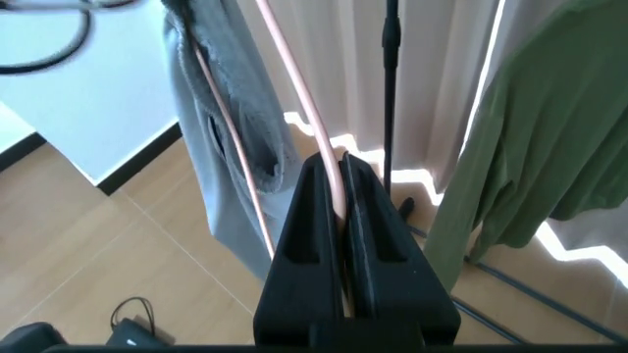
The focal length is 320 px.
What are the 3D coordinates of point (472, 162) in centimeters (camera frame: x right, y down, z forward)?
(26.7, -1.8, 52.0)

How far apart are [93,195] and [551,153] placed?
182.9 centimetres

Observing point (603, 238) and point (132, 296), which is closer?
point (603, 238)

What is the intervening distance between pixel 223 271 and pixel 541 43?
3.856ft

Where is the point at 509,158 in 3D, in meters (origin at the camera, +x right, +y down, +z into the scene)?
(0.323, -0.024, 0.509)

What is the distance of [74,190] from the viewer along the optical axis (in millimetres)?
1643

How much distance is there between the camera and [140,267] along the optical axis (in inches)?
52.14

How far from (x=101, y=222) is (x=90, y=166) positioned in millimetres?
313

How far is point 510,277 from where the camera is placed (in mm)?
947

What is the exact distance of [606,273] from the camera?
90.1cm

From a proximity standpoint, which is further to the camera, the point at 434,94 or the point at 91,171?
the point at 91,171

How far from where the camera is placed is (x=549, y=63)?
1.300ft

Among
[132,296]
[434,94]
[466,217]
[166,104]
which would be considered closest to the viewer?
[466,217]

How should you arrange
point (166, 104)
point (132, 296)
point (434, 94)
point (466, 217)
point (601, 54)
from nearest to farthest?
1. point (601, 54)
2. point (466, 217)
3. point (434, 94)
4. point (132, 296)
5. point (166, 104)

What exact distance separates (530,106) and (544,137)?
75 mm

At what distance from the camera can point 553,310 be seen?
892mm

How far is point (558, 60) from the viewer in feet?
1.29

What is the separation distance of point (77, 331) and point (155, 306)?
0.32 metres

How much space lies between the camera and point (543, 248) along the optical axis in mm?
967

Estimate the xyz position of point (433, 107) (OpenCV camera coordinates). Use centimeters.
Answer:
(35.5, -18.8, 91.0)

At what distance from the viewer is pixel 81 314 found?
4.127 feet

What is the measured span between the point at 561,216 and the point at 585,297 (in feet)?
1.50

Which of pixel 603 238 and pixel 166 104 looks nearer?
pixel 603 238
